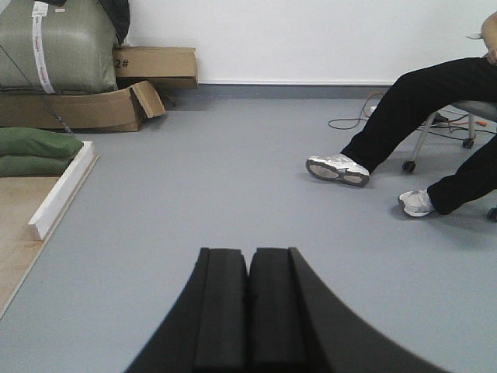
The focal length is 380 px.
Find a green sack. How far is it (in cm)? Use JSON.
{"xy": [18, 141], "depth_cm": 174.3}
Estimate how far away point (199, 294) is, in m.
0.102
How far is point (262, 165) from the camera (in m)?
1.971
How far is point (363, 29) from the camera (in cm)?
251.5
